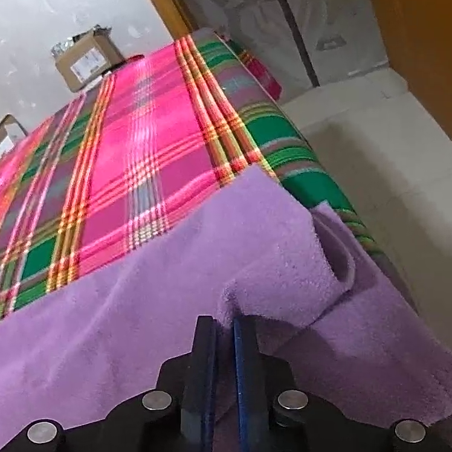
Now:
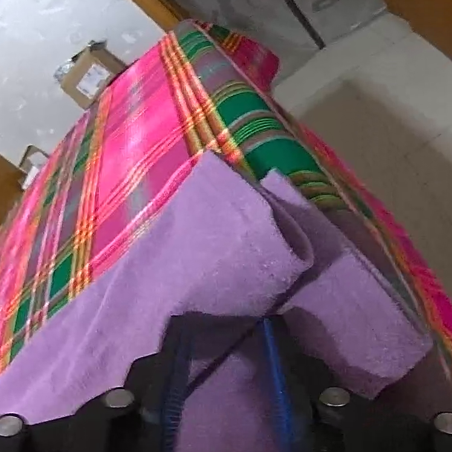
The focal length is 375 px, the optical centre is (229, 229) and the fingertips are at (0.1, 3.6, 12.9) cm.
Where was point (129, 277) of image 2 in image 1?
[141, 278]
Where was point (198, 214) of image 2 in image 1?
[234, 226]
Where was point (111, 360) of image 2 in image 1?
[112, 364]
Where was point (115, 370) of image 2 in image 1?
[122, 377]
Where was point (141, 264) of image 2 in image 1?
[157, 267]
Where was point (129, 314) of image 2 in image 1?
[137, 318]
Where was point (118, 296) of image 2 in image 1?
[126, 296]
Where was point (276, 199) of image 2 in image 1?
[331, 228]
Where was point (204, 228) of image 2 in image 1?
[239, 241]
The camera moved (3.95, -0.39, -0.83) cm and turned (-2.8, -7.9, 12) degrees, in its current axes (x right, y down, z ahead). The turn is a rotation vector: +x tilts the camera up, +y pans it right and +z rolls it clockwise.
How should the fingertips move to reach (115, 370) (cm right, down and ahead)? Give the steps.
In image 1: (122, 377)
Lens distortion: large, but it mostly cancels out here
With the camera's turn undone = (122, 377) rotated by (2.8, 7.9, -12) degrees = (207, 366)
Parallax in x = 207 - 115 = 92 px
Pixels from centre = 207 - 229 = -22 px
Depth = (focal length · move right - pixels from centre · move ahead) / parallax = (375 · 3.95 - (-22) · (-0.83)) / 92 = (1481.25 - 18.26) / 92 = 1462.99 / 92 = 15.9 cm
Right of the camera ≈ -5.3 cm
Down from the camera ≈ 6.5 cm
From the fingertips = (right, down, depth) - fingertips = (-5.3, 6.5, 15.9) - (0.1, 3.6, 12.9) = (-5.4, 2.9, 3.0) cm
Between the fingers? no
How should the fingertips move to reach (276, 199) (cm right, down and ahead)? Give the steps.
In image 1: (331, 228)
Lens distortion: small
With the camera's turn undone = (331, 228) rotated by (2.8, 7.9, -12) degrees = (384, 181)
Parallax in x = 384 - 276 = 108 px
Pixels from centre = 384 - 229 = 155 px
Depth = (focal length · move right - pixels from centre · move ahead) / parallax = (375 · 3.95 - 155 · (-0.83)) / 108 = (1481.25 - (-128.65)) / 108 = 1609.9 / 108 = 14.9 cm
Right of the camera = (x - centre x) · depth / focal length = (276 - 229) · 14.9 / 375 = 1.9 cm
Down from the camera = (y - centre y) · depth / focal length = (199 - 229) · 14.9 / 375 = -1.2 cm
From the fingertips = (right, down, depth) - fingertips = (1.9, -1.2, 14.9) - (0.1, 3.6, 12.9) = (1.8, -4.8, 2.0) cm
Between the fingers? no
